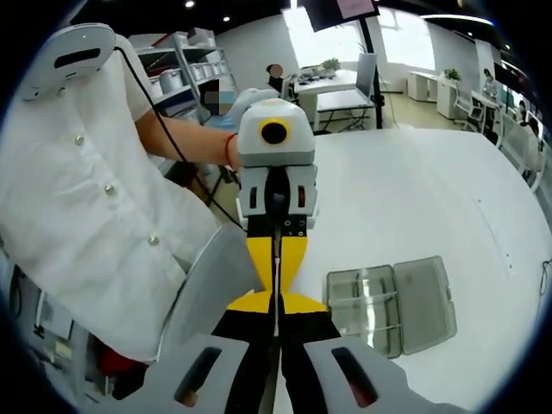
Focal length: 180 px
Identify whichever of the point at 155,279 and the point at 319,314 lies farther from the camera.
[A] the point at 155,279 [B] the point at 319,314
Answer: A
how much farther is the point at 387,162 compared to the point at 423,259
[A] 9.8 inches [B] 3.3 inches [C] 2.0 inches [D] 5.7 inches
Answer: A
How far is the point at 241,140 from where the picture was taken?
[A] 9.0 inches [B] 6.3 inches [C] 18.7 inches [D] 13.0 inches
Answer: B
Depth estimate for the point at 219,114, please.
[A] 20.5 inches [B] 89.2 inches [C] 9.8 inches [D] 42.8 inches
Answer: D
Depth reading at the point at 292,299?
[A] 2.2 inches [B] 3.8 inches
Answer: B
